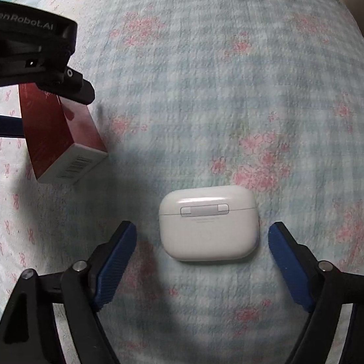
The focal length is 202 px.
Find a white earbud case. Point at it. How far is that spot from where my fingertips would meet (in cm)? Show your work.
Where the fingertips would meet: at (202, 226), depth ≈ 12.9 cm
White earbud case: at (209, 223), depth ≈ 10.8 cm
Ahead = object depth − fingertip depth = 10.8 − 12.9 = -2.1 cm
Right of the fingertips ≈ 0.4 cm
Down from the fingertips ≈ -0.8 cm
Total distance = √(ahead² + right² + down²) = √((-2.1)² + 0.4² + (-0.8)²) = 2.3 cm
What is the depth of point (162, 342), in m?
0.115
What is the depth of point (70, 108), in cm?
10.9
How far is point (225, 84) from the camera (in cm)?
13.2
